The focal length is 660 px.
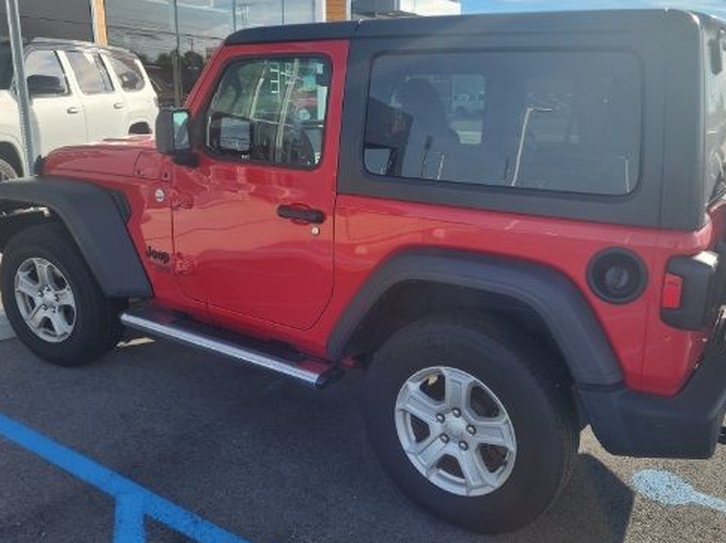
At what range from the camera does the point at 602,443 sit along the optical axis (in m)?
2.29

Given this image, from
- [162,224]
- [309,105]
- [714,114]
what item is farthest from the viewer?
[162,224]

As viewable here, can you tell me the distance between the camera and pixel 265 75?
3.02m

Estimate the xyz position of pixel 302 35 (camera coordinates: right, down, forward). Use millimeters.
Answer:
(-263, -1032, 2864)

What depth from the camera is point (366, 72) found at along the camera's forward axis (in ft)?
8.68

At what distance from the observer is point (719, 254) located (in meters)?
2.18

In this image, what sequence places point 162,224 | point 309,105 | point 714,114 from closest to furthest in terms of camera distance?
1. point 714,114
2. point 309,105
3. point 162,224

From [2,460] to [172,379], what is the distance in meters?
1.00

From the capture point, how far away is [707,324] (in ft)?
7.55

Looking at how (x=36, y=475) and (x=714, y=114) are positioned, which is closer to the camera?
(x=714, y=114)

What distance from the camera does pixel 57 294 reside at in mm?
3855

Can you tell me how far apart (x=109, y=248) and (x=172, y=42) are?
10.7 m

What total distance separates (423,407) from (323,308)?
604 mm

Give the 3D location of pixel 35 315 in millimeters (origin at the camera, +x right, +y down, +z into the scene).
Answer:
(-1904, 254, 3964)

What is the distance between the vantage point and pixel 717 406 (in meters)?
2.14

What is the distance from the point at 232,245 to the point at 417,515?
4.73 ft

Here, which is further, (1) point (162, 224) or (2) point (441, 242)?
(1) point (162, 224)

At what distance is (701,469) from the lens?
301 cm

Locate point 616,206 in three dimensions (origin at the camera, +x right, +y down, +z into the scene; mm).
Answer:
(823, -211, 2106)

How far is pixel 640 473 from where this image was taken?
117 inches

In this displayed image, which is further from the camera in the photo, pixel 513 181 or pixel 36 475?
pixel 36 475

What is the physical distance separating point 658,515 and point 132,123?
7.32 meters

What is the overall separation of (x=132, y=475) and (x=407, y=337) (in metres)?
1.37
